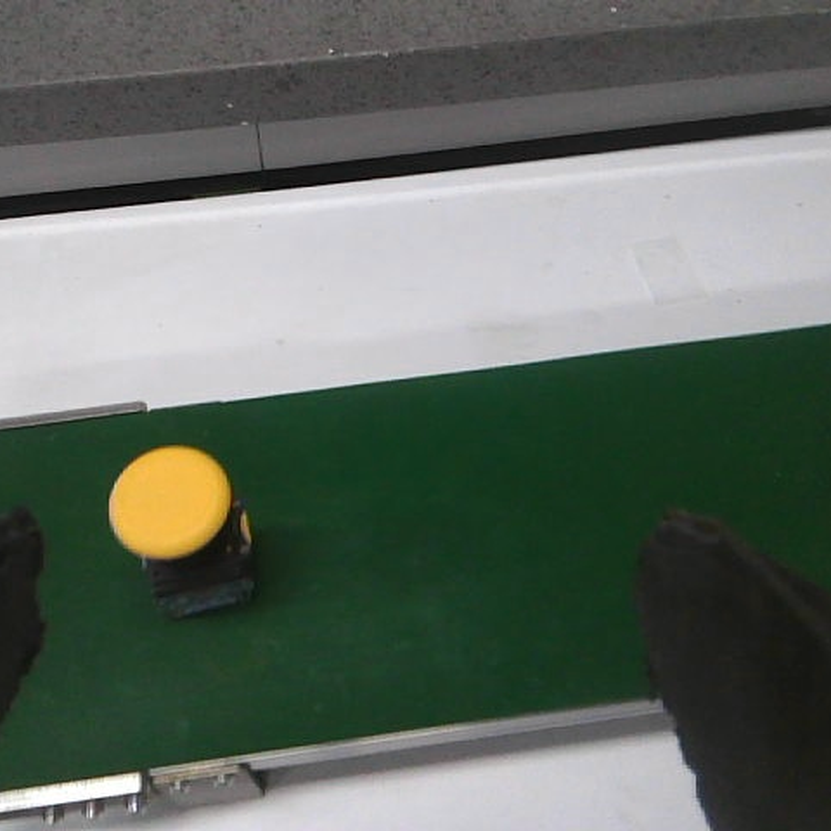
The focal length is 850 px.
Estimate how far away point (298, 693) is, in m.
0.304
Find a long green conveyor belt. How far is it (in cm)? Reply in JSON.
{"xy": [450, 523], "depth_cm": 33.7}
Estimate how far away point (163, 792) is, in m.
0.301
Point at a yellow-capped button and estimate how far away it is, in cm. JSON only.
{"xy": [173, 494], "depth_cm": 28.4}
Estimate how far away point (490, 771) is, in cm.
35.3
